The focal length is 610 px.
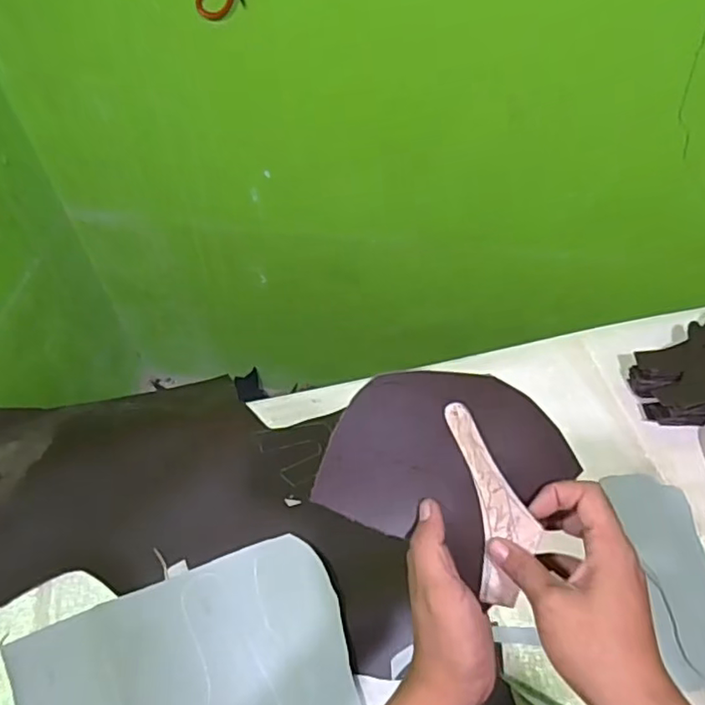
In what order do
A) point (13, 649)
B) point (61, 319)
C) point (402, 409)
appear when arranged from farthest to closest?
point (61, 319) > point (13, 649) > point (402, 409)

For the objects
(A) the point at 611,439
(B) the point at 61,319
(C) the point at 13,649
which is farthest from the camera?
(B) the point at 61,319

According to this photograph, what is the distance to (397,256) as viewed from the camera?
1239mm

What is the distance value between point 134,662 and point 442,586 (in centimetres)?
44.9

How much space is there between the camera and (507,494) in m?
0.429

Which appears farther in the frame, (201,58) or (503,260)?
(503,260)

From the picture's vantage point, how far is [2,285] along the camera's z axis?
1.070 meters

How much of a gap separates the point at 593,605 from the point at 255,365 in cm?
129.4

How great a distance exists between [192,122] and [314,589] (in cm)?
77.0

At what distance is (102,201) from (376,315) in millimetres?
631

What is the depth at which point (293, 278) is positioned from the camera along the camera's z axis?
4.424ft

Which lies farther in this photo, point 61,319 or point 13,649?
point 61,319

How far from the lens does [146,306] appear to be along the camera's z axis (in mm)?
1469

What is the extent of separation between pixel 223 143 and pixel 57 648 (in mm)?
800

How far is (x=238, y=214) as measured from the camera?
3.908 ft

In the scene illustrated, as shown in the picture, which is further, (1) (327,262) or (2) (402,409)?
(1) (327,262)

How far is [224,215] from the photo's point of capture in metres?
1.200

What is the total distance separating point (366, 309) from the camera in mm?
1392

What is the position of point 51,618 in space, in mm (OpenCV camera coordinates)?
(-356, 315, 701)

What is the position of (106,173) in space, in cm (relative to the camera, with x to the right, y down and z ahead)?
(-46.5, -33.8, 113.0)

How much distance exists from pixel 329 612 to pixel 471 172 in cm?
75.3

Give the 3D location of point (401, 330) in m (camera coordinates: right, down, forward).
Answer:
(0.113, -0.051, 1.433)

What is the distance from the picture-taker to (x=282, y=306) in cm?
142.4
